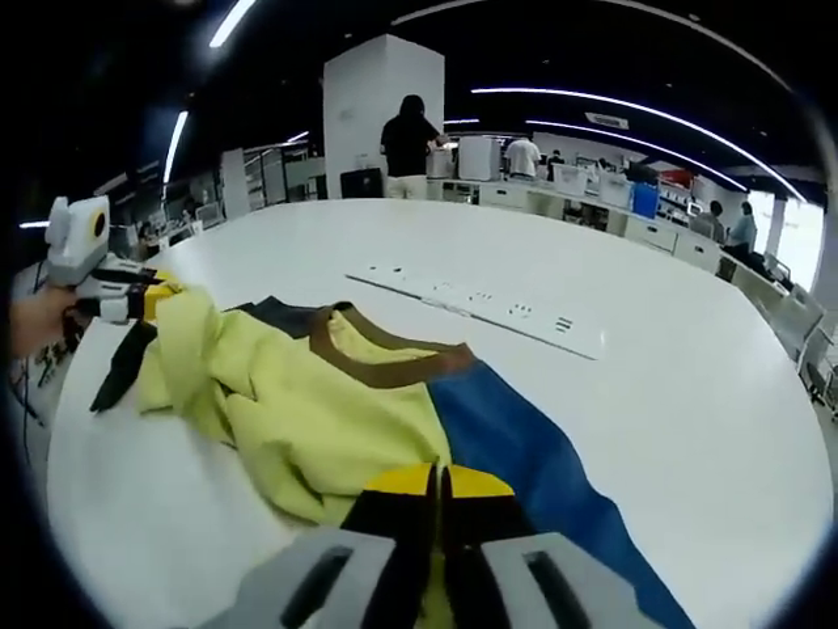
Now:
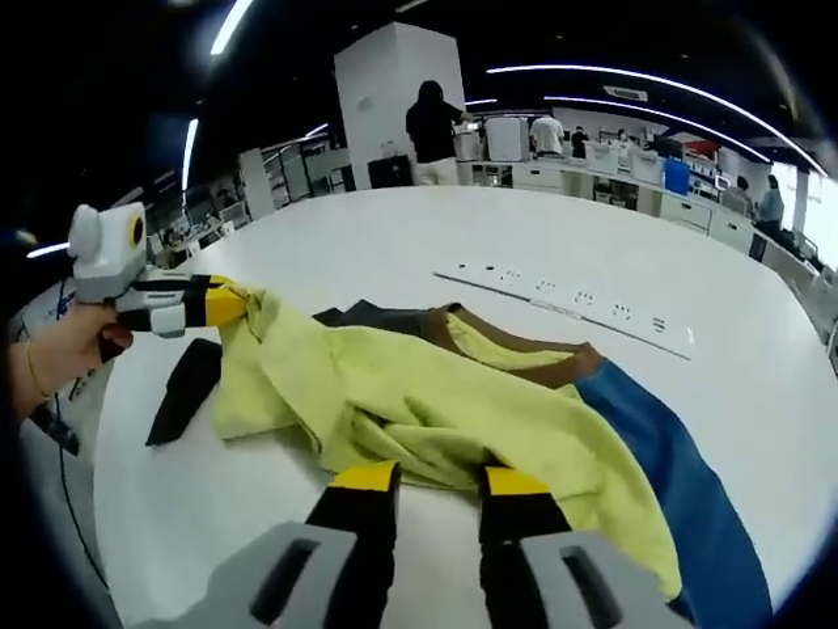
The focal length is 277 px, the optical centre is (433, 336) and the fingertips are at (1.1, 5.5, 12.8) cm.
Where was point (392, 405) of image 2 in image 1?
[240, 386]
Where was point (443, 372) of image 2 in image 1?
[285, 364]
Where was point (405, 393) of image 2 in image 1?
[249, 377]
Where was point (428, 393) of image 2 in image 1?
[265, 380]
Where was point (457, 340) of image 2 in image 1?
[333, 335]
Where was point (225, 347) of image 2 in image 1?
[158, 333]
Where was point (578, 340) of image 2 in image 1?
[456, 340]
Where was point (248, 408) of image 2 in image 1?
[154, 386]
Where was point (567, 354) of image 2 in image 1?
[430, 353]
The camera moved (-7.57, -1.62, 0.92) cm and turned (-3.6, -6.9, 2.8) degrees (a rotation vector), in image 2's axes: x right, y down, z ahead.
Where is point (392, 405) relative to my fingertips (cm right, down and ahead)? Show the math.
In image 1: (240, 386)
Lens distortion: too large to triangulate
Depth by eye ~ 13.9 cm
Right of the camera = (x - centre x) * depth / focal length = (392 - 433) * 13.9 / 277 = -2.1 cm
Down from the camera = (y - centre y) * depth / focal length = (405 - 336) * 13.9 / 277 = 3.5 cm
Offset = (right, down, depth) - fingertips = (-2.1, 3.5, 13.9) - (1.1, 5.5, 12.8) = (-3.2, -2.0, 1.1) cm
Would the fingertips close on that exact spot? no
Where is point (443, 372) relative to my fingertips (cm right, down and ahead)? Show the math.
In image 1: (285, 364)
Lens distortion: too large to triangulate
Depth by eye ~ 14.7 cm
Right of the camera = (x - centre x) * depth / focal length = (443 - 433) * 14.7 / 277 = 0.5 cm
Down from the camera = (y - centre y) * depth / focal length = (372 - 336) * 14.7 / 277 = 1.9 cm
Offset = (right, down, depth) - fingertips = (0.5, 1.9, 14.7) - (1.1, 5.5, 12.8) = (-0.6, -3.6, 1.9) cm
Would the fingertips close on that exact spot? no
